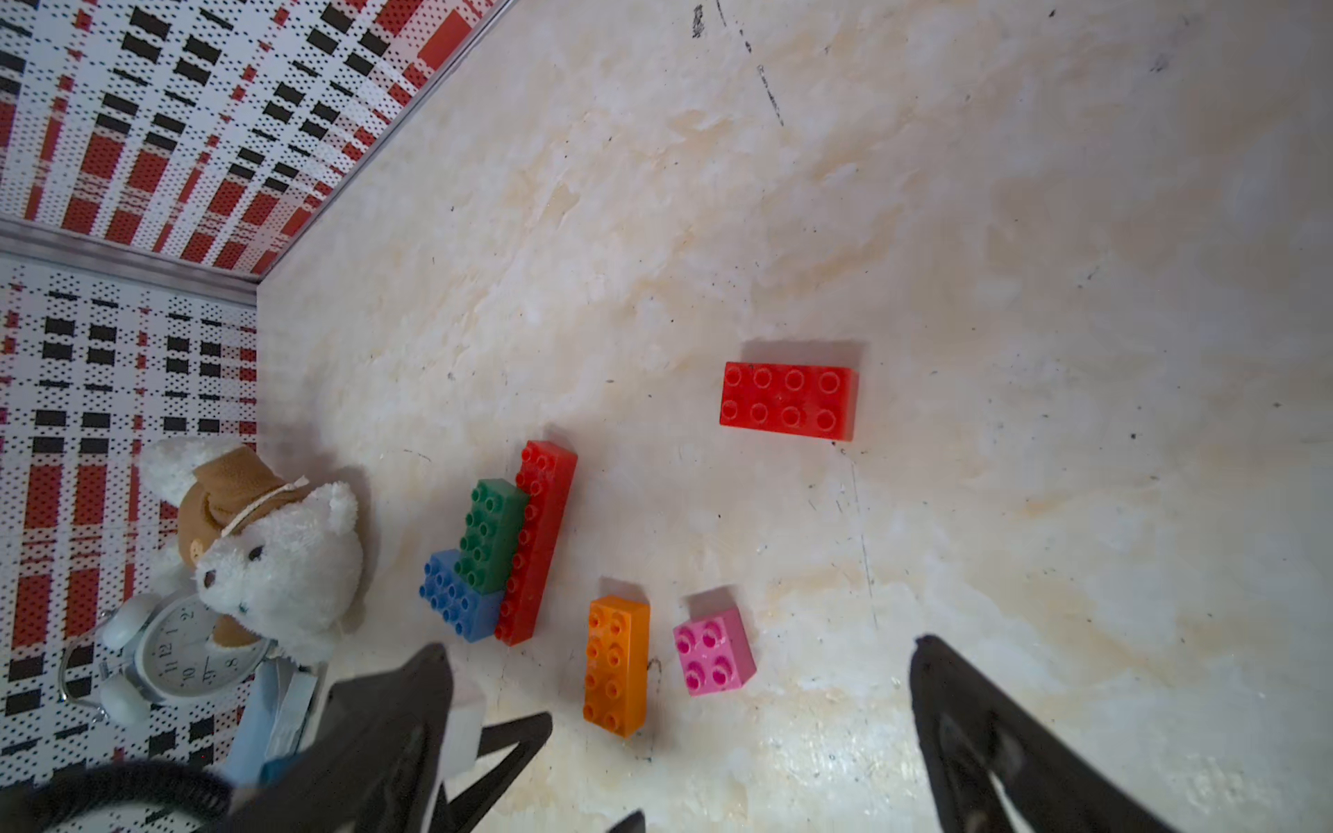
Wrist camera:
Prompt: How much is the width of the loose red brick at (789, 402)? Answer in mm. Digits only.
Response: 31

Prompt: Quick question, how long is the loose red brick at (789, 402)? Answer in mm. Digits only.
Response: 65

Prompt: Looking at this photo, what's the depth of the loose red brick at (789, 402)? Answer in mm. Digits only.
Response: 228

